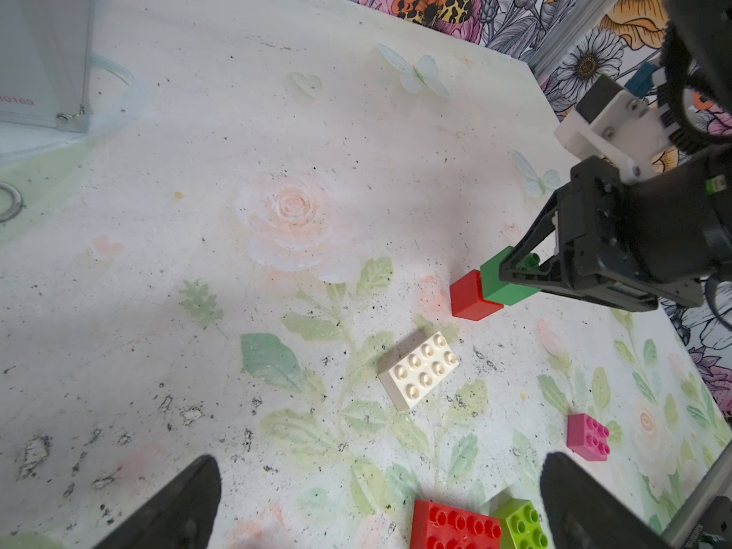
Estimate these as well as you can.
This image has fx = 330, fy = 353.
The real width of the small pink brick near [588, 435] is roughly 4cm.
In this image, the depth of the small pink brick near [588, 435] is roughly 32cm.
